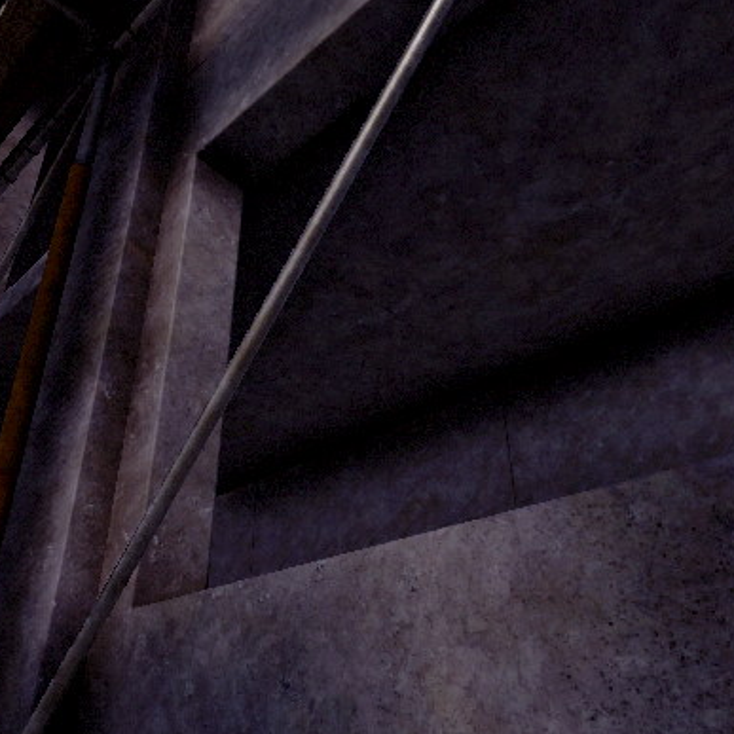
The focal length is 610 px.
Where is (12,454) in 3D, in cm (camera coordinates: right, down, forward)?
(-136, 35, 249)

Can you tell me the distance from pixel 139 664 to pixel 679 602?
67.4 inches

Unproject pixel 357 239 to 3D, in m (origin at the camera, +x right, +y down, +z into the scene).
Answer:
(-0.04, -0.89, 4.46)

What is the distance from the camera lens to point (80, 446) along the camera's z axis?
2.51 metres

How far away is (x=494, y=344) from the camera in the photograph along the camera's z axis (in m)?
5.64

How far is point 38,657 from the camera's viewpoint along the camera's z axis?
6.93ft

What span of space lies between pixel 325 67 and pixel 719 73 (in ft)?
7.18

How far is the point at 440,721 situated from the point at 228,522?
8007 millimetres

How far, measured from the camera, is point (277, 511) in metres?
8.10

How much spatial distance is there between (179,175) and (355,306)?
208cm

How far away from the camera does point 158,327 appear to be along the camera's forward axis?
281cm

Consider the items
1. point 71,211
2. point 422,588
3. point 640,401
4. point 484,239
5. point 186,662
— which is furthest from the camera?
point 640,401

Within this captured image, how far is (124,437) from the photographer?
2.64 meters

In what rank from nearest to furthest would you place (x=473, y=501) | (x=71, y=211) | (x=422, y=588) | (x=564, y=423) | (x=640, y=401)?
(x=422, y=588) < (x=71, y=211) < (x=640, y=401) < (x=564, y=423) < (x=473, y=501)

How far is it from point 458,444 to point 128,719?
490cm

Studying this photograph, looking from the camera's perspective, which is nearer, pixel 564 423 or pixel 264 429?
pixel 564 423

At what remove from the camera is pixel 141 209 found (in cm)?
318

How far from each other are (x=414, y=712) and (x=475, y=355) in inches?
187

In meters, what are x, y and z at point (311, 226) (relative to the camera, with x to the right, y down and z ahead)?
(-0.14, -0.37, 1.68)

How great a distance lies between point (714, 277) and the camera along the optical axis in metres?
4.80

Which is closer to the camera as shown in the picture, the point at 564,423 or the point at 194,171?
the point at 194,171

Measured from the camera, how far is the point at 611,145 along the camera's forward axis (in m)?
3.73

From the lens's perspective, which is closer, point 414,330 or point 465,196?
point 465,196
